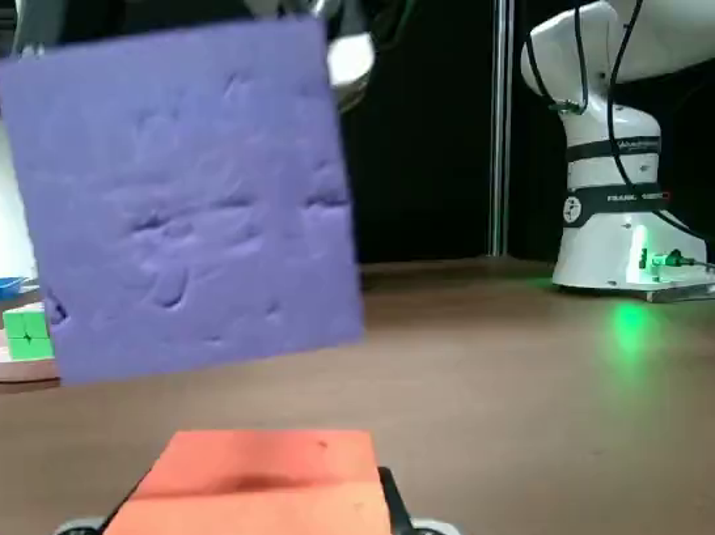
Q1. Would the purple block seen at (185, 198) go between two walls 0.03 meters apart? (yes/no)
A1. no

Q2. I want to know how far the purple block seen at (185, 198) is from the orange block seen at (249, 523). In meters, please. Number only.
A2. 0.069

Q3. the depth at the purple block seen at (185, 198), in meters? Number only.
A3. 0.087

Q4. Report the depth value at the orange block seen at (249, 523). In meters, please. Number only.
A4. 0.109

